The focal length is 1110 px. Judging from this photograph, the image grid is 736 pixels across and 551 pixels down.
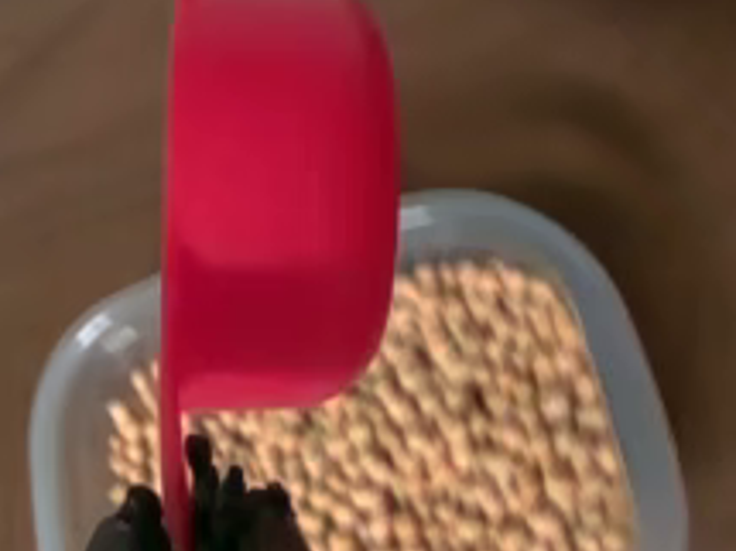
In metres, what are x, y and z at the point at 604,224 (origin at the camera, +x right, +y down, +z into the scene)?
(0.066, -0.016, 0.337)

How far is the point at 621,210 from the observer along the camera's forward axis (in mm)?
336

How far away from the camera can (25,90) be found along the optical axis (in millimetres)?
427

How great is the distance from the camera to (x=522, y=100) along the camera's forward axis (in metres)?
0.354

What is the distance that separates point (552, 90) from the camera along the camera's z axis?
0.352 m

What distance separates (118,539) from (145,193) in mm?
315

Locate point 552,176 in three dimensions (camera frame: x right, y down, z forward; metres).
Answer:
(0.053, -0.030, 0.346)

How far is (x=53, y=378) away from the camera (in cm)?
30.4

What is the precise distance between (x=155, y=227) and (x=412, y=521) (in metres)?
0.159

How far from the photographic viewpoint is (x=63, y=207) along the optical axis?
408 mm

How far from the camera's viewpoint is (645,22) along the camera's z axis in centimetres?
34.6

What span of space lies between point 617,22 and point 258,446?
16.8cm

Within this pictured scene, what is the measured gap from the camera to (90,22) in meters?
0.423

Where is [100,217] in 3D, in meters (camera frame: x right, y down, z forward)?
(-0.099, -0.021, 0.400)

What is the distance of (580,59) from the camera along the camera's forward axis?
0.351 meters
